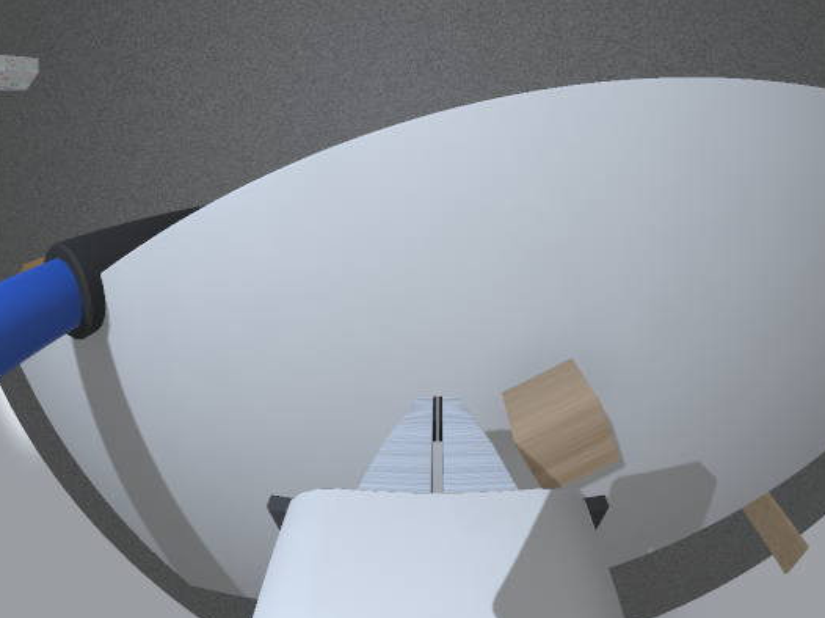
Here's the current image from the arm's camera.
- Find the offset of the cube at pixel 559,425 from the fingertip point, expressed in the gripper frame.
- In the tool frame, the cube at pixel 559,425 is offset from the fingertips by 6.6cm right, 2.4cm down and 1.0cm forward.
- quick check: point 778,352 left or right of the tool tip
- To line up with point 778,352, the gripper must shift right.
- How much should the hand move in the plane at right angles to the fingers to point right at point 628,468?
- In the plane perpendicular to the gripper's axis, the tool must move to align with point 628,468 by 16.6cm right and 12.7cm down.
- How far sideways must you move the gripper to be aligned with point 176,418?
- The arm's lateral step to align the jaws with point 176,418 is 23.5cm left.
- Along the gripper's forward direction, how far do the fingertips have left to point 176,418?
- The axial distance from the jaws to point 176,418 is 6.2cm.
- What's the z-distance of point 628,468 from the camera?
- Measured from the camera, point 628,468 is 26.6cm away.
